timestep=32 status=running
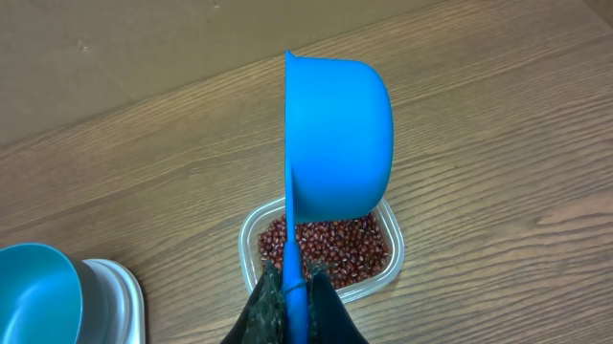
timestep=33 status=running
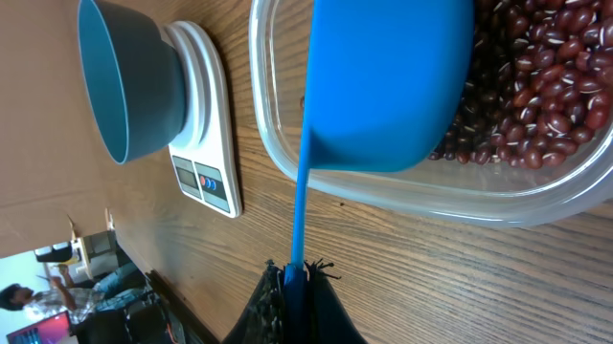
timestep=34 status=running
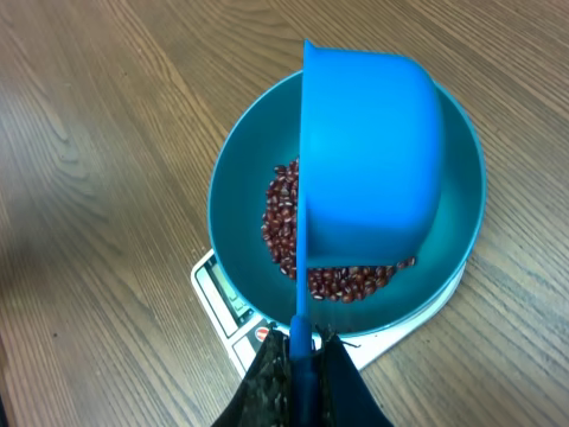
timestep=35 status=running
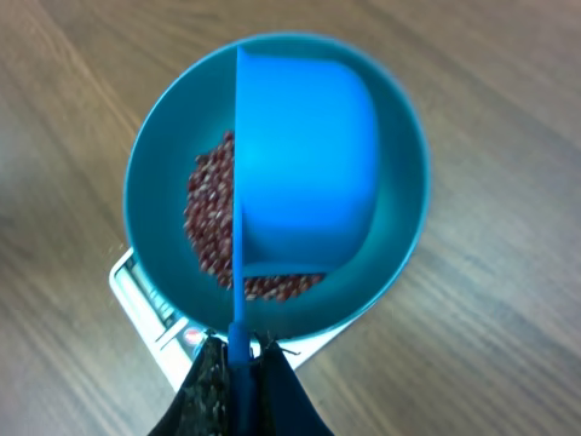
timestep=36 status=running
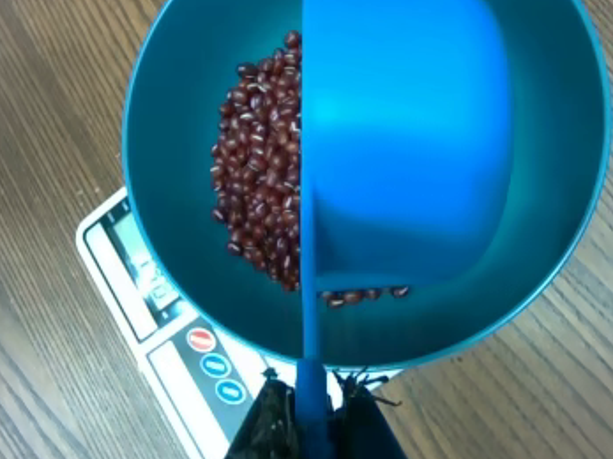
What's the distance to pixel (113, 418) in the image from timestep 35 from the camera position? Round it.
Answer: around 31 centimeters
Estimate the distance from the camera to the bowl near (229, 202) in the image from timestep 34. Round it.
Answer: around 27 centimeters
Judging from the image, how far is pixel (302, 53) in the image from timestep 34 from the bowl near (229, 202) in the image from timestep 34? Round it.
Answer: around 20 centimeters
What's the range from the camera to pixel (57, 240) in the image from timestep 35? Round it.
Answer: around 35 centimeters
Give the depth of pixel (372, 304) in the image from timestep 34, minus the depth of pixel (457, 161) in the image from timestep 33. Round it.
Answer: 9 centimeters
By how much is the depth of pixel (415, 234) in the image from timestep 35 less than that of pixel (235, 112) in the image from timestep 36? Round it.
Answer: 7 centimeters
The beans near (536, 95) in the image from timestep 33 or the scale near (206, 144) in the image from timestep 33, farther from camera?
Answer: the scale
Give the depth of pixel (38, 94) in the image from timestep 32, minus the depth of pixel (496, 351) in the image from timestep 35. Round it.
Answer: 20 centimeters
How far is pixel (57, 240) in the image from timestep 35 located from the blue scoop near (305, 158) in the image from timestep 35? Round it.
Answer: around 34 centimeters
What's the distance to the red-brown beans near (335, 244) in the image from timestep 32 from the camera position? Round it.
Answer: around 33 centimeters
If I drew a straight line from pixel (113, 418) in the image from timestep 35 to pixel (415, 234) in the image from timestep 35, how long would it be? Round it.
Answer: around 29 centimeters
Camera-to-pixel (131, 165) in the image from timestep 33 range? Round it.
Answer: around 72 centimeters
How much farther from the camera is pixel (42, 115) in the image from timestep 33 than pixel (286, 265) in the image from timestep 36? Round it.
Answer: 66 centimeters
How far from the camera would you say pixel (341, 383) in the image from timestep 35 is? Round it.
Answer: around 28 centimeters
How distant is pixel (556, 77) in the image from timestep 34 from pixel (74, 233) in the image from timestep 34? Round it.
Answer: around 50 centimeters
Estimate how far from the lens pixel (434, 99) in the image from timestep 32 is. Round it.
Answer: around 45 centimeters
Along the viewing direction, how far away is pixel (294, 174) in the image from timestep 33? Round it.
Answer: around 17 centimeters
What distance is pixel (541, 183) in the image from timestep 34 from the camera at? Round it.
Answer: around 27 centimeters
